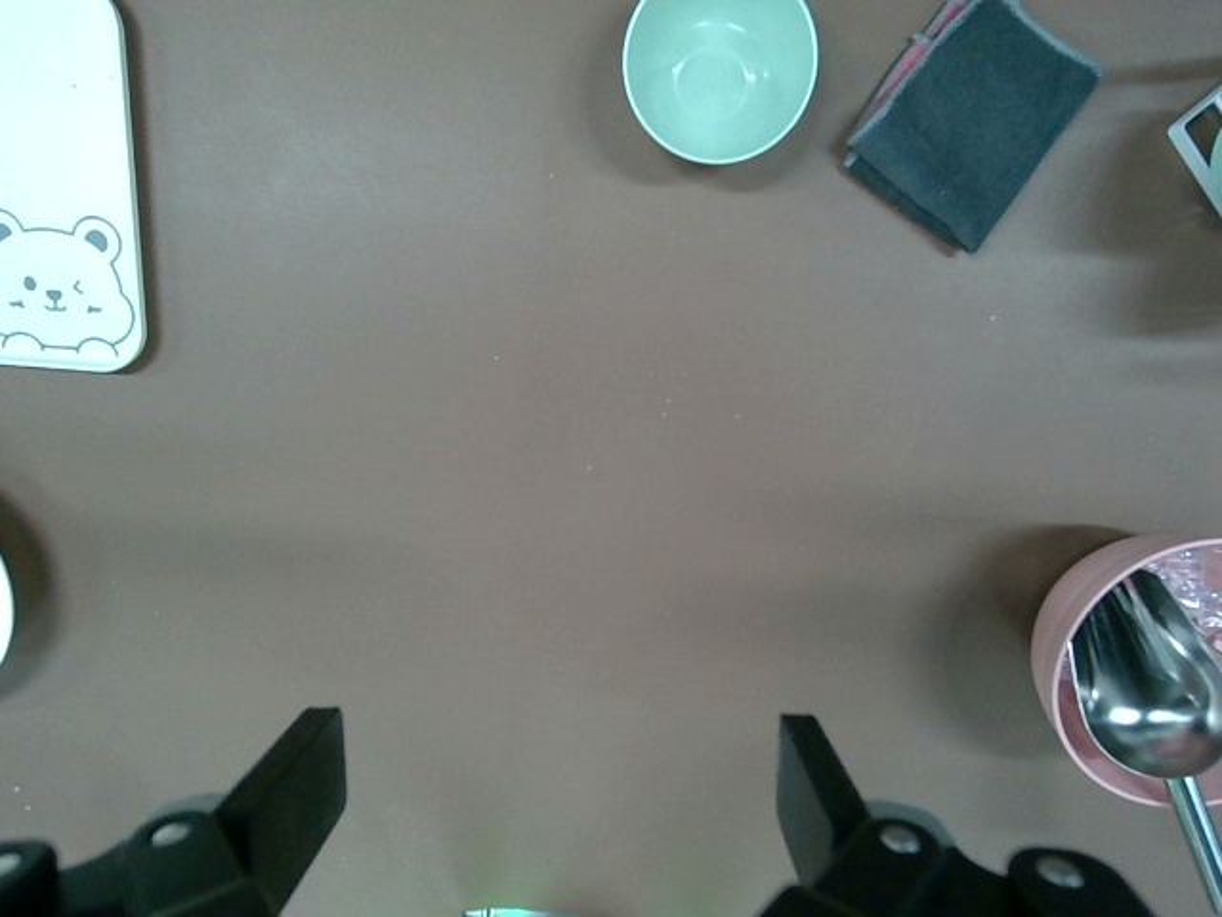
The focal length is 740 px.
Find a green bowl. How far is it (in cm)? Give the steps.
Position in the image: (718, 71)
Endpoints: (625, 82), (814, 82)
Apparent size = 814 - 625 = 189 px
True size ≈ 11.7 cm
Depth = focal length · true size / apparent size = 740 · 11.7 / 189 = 45.8 cm
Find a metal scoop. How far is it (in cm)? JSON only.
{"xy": [1148, 677], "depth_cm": 51.2}
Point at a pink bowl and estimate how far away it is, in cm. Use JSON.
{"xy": [1089, 581], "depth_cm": 49.6}
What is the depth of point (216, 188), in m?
0.52
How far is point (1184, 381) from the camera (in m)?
0.53
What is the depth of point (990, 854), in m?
0.61
